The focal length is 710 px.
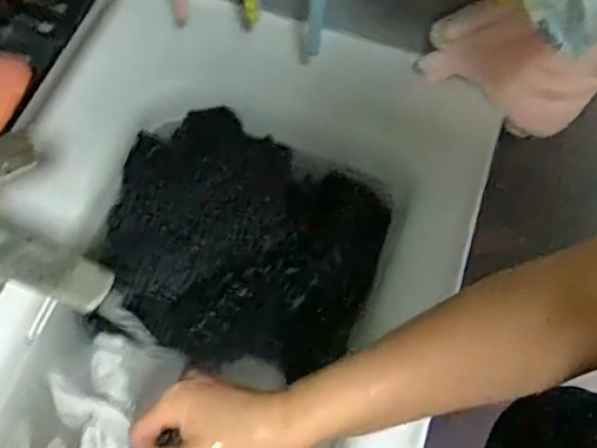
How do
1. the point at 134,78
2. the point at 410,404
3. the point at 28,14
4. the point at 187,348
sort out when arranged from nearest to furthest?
the point at 410,404 → the point at 28,14 → the point at 187,348 → the point at 134,78

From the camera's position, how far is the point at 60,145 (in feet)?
2.458

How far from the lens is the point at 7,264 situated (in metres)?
0.532

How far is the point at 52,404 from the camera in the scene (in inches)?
26.70

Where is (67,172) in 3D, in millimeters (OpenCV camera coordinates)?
(-237, -53, 741)

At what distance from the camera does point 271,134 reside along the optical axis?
0.809 meters

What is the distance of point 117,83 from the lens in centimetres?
77.9

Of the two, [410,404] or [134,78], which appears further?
[134,78]

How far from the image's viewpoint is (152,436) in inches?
18.28

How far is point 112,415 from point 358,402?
0.295 meters

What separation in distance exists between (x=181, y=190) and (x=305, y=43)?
214mm

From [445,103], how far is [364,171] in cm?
11.8

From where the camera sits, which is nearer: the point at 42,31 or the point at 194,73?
the point at 42,31

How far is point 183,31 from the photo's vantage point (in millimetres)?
809

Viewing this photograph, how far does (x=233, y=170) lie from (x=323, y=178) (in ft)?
0.330

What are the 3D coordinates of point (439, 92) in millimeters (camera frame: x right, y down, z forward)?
(158, -147, 794)

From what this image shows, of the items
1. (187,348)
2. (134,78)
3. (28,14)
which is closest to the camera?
(28,14)

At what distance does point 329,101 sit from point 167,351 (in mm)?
326

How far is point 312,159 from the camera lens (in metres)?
0.808

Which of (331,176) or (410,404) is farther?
(331,176)

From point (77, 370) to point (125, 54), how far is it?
1.113ft

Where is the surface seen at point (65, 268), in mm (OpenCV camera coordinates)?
(-174, 33, 538)

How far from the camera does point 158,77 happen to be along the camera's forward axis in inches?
31.25
